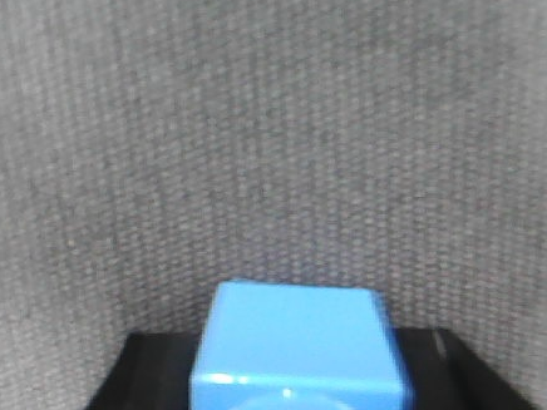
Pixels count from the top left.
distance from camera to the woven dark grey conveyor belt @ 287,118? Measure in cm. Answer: 10.6cm
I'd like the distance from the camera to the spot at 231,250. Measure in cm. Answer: 10.7cm
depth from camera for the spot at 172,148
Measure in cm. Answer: 10.5cm
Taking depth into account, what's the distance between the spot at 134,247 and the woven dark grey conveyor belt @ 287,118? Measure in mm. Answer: 35mm
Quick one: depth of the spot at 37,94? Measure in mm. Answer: 105mm
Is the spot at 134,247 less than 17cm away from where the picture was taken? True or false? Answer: true
